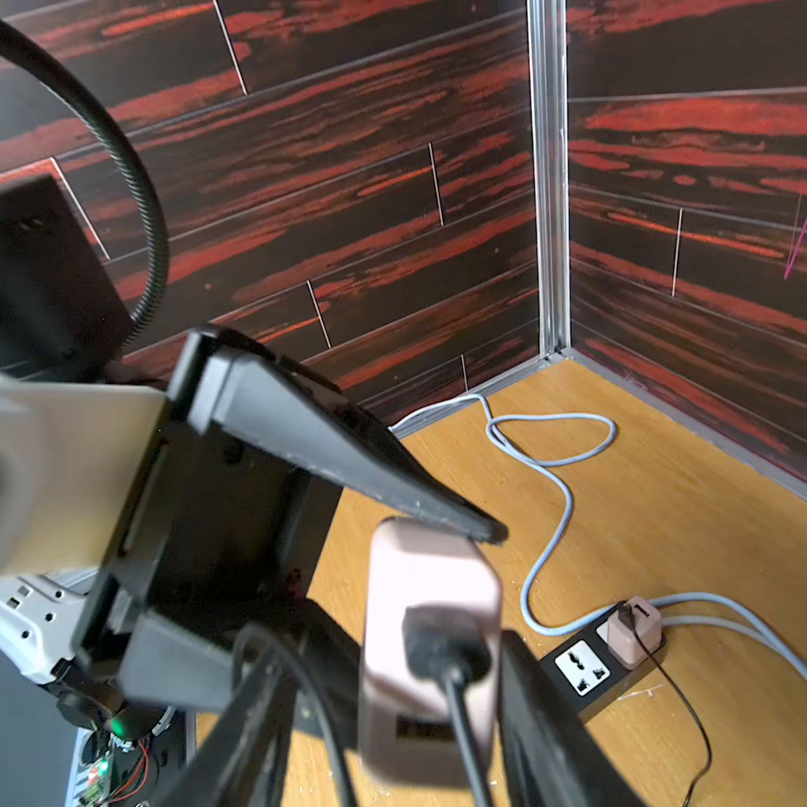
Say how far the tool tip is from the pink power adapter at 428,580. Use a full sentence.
From the fingertips, the distance to the pink power adapter at 428,580 comes to 21 millimeters.
